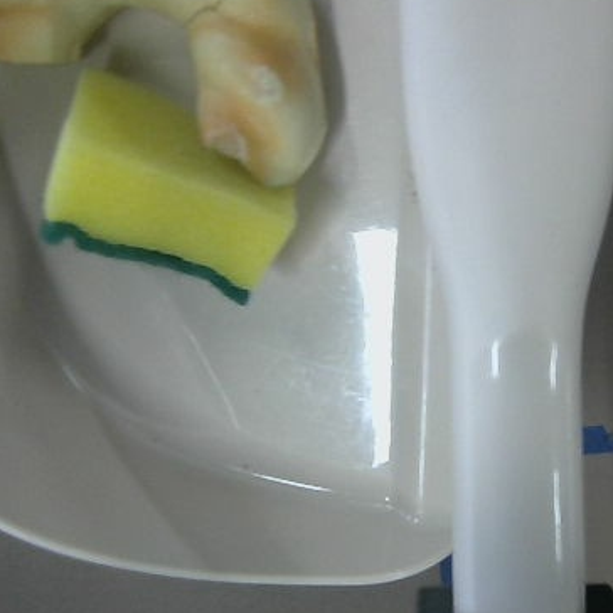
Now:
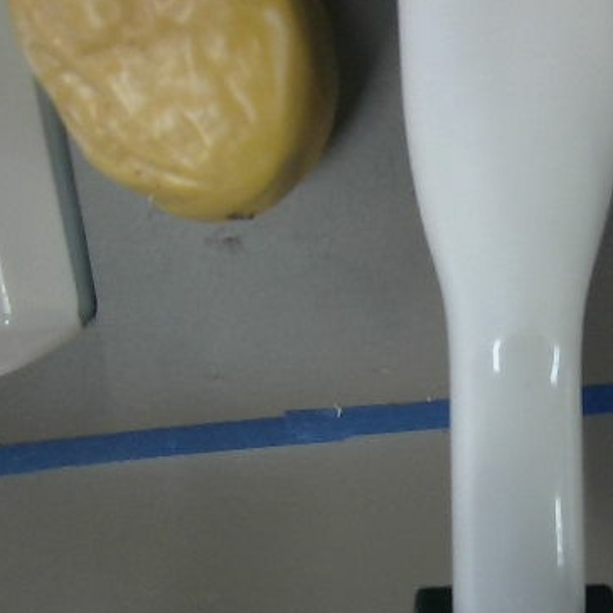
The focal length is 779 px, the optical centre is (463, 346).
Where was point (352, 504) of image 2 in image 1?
out of view
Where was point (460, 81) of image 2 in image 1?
moved
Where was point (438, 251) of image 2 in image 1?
moved
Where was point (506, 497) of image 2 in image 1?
moved
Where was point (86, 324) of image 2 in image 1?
out of view
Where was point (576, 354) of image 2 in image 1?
moved
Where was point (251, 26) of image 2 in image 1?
out of view
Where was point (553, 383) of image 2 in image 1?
moved
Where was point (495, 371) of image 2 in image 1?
moved
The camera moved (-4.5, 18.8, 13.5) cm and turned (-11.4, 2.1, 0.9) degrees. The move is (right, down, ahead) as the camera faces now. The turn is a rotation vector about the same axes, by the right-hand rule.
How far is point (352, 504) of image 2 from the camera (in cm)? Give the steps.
Same point in image 1: out of view, so can't triangulate
Depth ≈ 24.3 cm
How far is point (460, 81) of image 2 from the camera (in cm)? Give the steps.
Same point in image 1: it moved, so can't triangulate
Depth ≈ 13.0 cm
